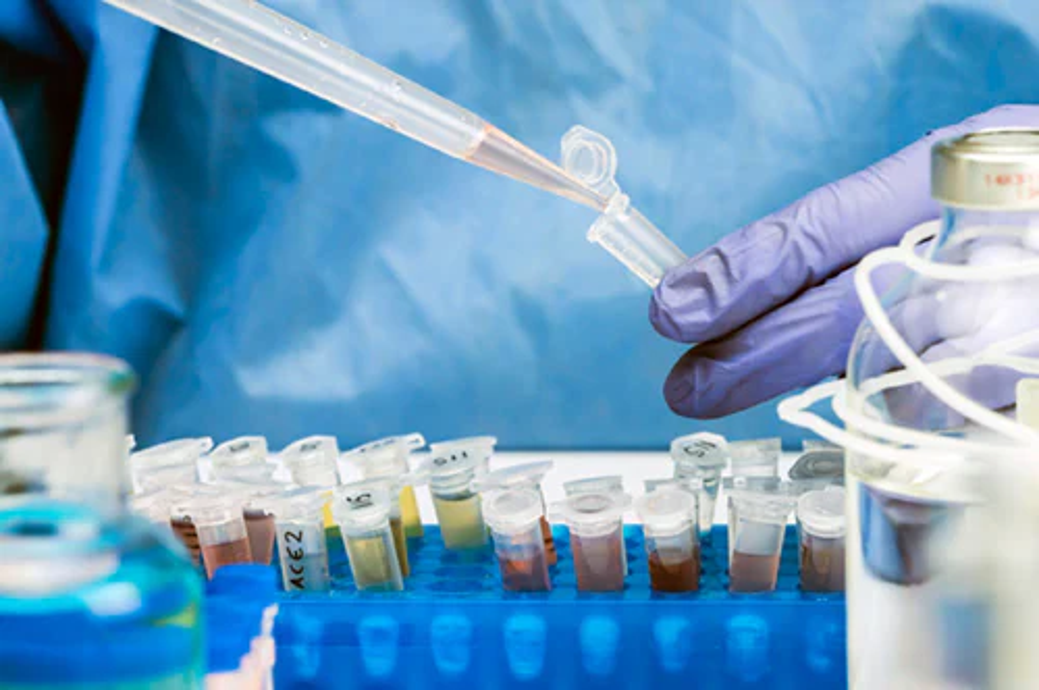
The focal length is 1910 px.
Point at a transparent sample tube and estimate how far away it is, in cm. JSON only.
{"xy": [518, 537], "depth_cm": 39.2}
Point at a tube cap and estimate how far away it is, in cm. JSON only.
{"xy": [514, 476], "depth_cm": 40.5}
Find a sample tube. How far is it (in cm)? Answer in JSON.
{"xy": [821, 539], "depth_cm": 38.3}
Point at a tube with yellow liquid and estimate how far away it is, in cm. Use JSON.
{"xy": [391, 468], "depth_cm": 43.2}
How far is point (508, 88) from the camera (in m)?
0.52
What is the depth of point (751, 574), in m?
0.39
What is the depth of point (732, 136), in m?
0.52
